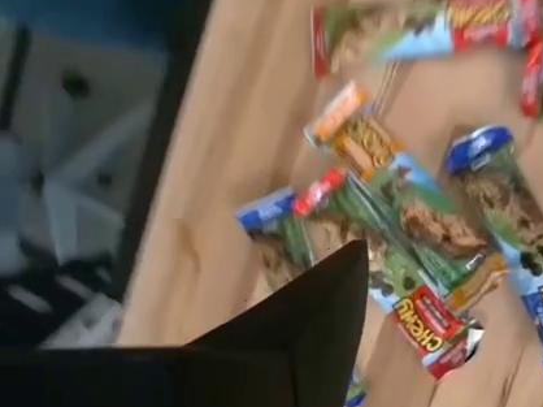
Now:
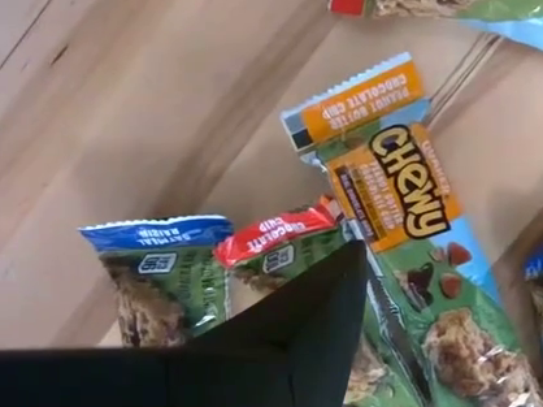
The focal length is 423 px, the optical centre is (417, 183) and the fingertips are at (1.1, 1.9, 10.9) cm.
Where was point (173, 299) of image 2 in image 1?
[280, 240]
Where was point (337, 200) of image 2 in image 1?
[341, 164]
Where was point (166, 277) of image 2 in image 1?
[275, 231]
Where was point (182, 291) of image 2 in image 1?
[283, 235]
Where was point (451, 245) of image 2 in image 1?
[398, 166]
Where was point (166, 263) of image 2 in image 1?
[274, 224]
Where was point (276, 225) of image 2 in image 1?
[316, 187]
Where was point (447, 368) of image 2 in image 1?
[415, 232]
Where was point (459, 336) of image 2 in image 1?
[415, 211]
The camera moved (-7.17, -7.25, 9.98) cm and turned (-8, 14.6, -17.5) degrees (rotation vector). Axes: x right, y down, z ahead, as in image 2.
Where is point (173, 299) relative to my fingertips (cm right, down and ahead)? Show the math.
Same point in image 1: (280, 240)
Lens distortion: small
With the camera's turn undone = (280, 240) rotated by (8, -14.6, 17.5) degrees = (146, 118)
Parallax in y = 118 - 299 = -181 px
Pixels from centre = 118 - 183 = -65 px
Depth = (focal length · move down - pixels from centre · move ahead) / parallax = (423 · (-7.25) - (-65) · 9.98) / (-181) = (-3066.75 - (-648.7)) / (-181) = -2418.05 / (-181) = 13.4 cm
Right of the camera = (x - centre x) · depth / focal length = (173 - 417) · 13.4 / 423 = -7.7 cm
Down from the camera = (y - centre y) · depth / focal length = (299 - 183) · 13.4 / 423 = 3.7 cm
From the fingertips = (right, down, depth) - fingertips = (-7.7, 3.7, 13.4) - (1.1, 1.9, 10.9) = (-8.8, 1.8, 2.5) cm
Between the fingers? no
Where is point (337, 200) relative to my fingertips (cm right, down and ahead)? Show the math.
Same point in image 1: (341, 164)
Lens distortion: small
With the camera's turn undone = (341, 164) rotated by (8, -14.6, 17.5) degrees = (241, 59)
Parallax in y = 59 - 200 = -141 px
Pixels from centre = 59 - 183 = -124 px
Depth = (focal length · move down - pixels from centre · move ahead) / parallax = (423 · (-7.25) - (-124) · 9.98) / (-141) = (-3066.75 - (-1237.52)) / (-141) = -1829.23 / (-141) = 13.0 cm
Right of the camera = (x - centre x) · depth / focal length = (337 - 417) · 13.0 / 423 = -2.5 cm
Down from the camera = (y - centre y) · depth / focal length = (200 - 183) · 13.0 / 423 = 0.5 cm
From the fingertips = (right, down, depth) - fingertips = (-2.5, 0.5, 13.0) - (1.1, 1.9, 10.9) = (-3.6, -1.4, 2.1) cm
Between the fingers? no
